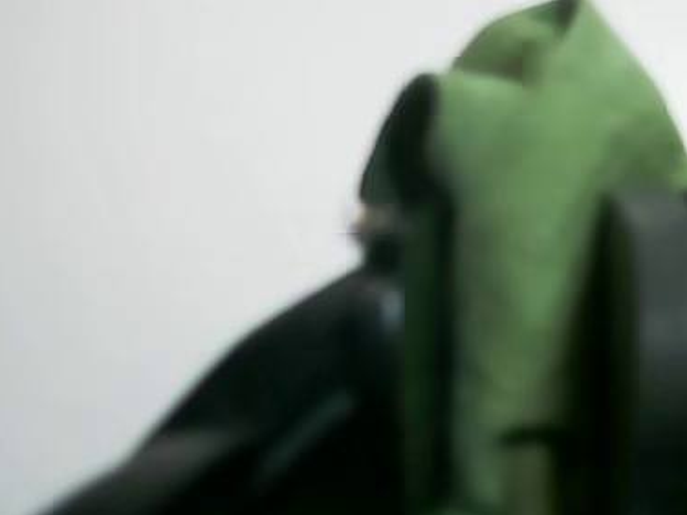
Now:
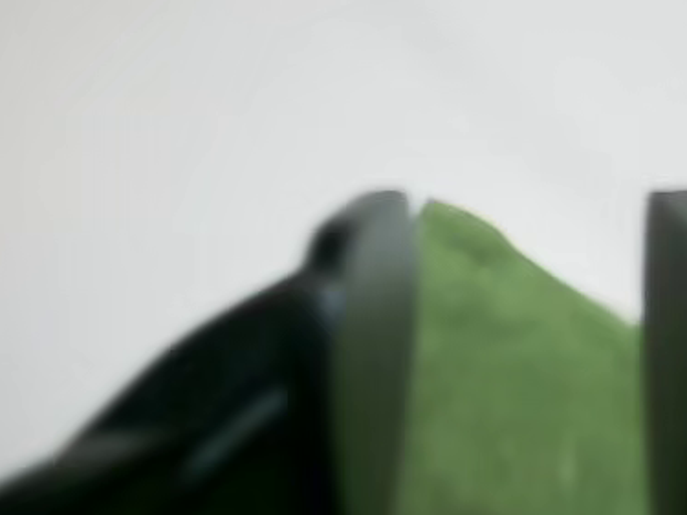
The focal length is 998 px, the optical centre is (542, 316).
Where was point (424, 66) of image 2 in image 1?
out of view
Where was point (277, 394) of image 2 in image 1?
on the gripper
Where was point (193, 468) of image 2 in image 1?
on the gripper
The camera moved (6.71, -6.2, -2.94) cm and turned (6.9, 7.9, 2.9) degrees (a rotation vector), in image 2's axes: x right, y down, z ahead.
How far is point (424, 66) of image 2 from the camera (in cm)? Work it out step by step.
Match in image 1: out of view, so can't triangulate
Depth: about 24.3 cm
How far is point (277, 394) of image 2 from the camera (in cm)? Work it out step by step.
Match in image 1: it moves with the camera, so can't triangulate
Depth: about 8.6 cm
